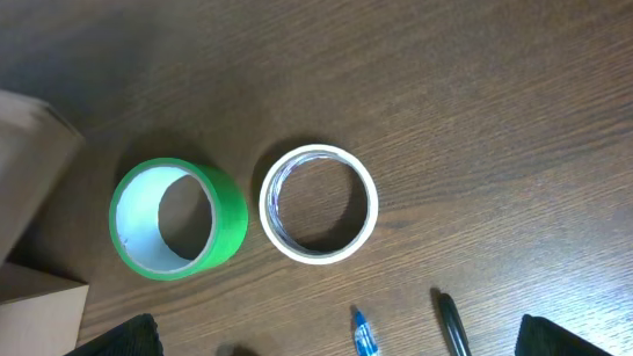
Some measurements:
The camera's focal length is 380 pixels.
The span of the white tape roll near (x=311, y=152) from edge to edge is 9.1 cm.
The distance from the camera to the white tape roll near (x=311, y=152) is 28.9 cm.
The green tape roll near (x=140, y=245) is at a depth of 29.5 cm.
